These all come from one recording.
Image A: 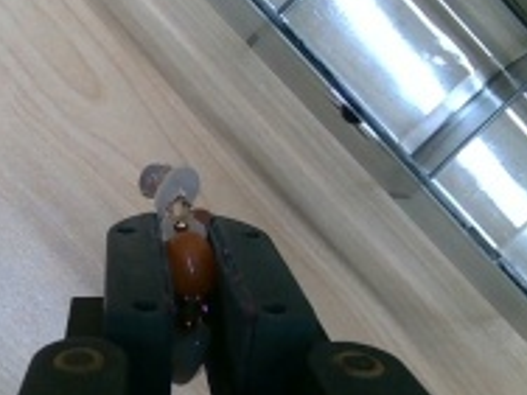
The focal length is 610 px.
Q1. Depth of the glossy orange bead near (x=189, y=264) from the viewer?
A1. 3.9 inches

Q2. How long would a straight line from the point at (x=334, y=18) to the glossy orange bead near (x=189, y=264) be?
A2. 4.6 inches

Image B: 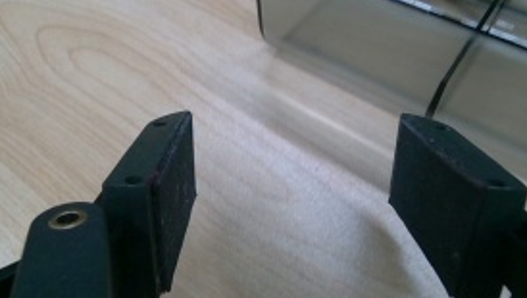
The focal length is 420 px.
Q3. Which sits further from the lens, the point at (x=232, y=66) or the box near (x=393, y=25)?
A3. the point at (x=232, y=66)

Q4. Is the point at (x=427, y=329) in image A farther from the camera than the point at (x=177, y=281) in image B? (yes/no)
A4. yes

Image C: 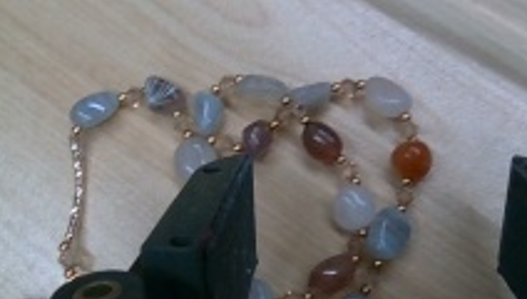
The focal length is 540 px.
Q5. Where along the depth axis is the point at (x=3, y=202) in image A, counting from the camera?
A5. 6.9 inches

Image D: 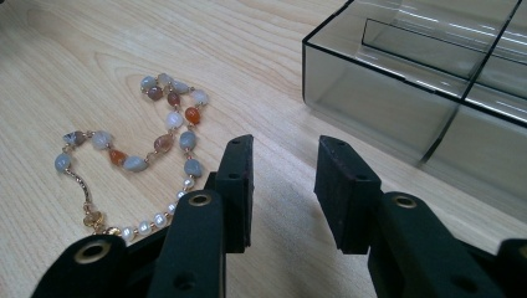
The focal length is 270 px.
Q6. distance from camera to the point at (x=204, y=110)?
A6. 6.1 inches

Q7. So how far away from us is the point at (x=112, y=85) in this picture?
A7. 6.9 inches

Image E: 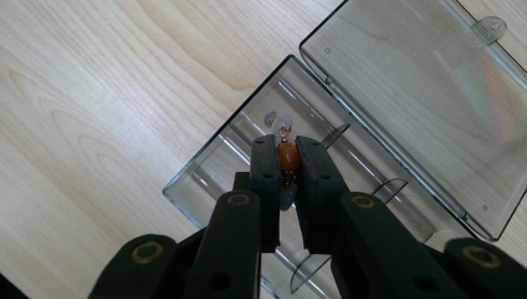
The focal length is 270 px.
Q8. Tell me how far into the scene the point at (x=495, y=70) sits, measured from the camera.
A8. 8.1 inches

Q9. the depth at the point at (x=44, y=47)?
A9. 8.4 inches

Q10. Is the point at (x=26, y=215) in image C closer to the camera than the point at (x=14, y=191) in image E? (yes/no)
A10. yes

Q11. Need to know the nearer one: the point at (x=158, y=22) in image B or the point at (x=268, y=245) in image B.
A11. the point at (x=268, y=245) in image B

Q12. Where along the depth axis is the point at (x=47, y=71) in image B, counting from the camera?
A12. 6.0 inches

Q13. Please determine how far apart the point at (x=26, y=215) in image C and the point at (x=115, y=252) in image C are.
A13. 0.9 inches

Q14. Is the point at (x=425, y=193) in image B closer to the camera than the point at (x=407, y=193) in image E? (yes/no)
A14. yes

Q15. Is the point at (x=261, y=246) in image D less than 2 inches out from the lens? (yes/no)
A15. no

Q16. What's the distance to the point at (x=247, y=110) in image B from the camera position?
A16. 5.5 inches

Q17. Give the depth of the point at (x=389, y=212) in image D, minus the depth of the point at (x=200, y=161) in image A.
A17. -4.8 inches

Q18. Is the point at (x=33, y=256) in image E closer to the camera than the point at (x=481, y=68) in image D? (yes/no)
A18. no

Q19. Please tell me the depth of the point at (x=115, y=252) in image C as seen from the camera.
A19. 4.8 inches

